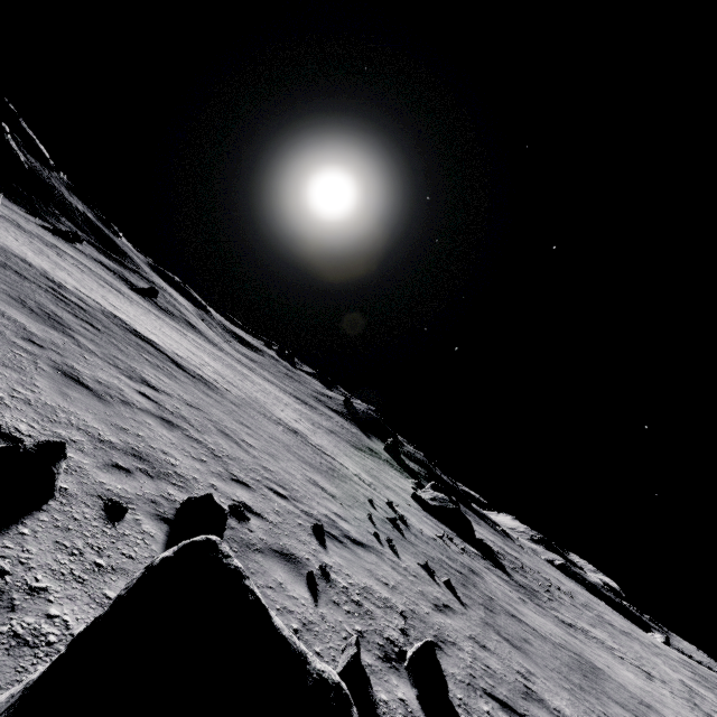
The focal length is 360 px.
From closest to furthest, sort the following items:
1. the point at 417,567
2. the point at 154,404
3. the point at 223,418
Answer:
the point at 154,404 → the point at 417,567 → the point at 223,418

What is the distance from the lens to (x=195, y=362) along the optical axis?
1945cm

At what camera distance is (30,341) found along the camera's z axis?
6895 millimetres

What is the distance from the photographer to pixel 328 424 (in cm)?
5056

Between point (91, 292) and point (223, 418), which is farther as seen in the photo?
point (91, 292)

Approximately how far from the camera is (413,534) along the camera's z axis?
14641mm

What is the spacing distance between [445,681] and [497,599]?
37.0 ft

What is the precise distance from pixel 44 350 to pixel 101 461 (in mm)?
3840

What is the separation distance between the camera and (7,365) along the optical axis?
17.5ft

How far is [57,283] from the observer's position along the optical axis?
14.3 metres

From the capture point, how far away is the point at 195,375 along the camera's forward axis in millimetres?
15570

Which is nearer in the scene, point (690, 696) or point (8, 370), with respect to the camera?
point (8, 370)

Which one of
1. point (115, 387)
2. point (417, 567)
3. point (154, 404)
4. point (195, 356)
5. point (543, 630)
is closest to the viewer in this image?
point (115, 387)

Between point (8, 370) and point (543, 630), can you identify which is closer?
point (8, 370)

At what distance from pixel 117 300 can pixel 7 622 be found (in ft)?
77.8

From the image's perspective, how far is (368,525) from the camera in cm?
1088

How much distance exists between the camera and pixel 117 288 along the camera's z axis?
29250 mm

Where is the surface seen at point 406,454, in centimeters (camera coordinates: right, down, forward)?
(1038, 2089, 7819)

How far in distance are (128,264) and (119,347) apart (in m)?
55.2

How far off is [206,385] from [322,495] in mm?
7512

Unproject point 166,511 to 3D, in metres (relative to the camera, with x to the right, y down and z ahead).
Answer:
(-2.45, 1.95, 4.57)

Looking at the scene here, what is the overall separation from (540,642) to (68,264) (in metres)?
30.3

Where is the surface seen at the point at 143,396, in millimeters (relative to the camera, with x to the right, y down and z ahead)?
(-4989, 873, 8336)
